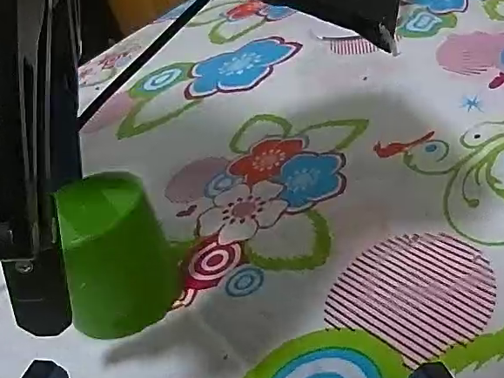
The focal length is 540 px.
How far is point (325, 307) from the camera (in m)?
0.185
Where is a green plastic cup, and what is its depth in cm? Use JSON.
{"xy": [121, 266], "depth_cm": 18.8}
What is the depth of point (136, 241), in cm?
19.0
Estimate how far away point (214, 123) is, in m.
0.320
